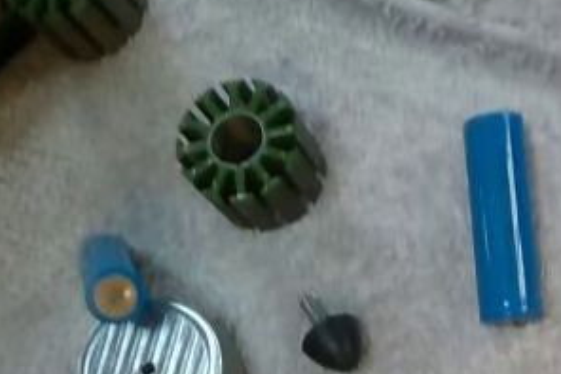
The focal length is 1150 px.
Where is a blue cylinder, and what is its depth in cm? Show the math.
Position in the image: (493, 137)
Edge pixels: (492, 114), (513, 322)
Apparent size = √((513 - 492)² + (322 - 114)²) = 209 px
Real size ≈ 6.5 cm
Distance = focal length × real size / apparent size = 1150 × 6.5 / 209 = 35.8 cm
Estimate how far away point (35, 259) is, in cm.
42.5
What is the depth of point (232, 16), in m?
0.413
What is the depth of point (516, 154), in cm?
35.6
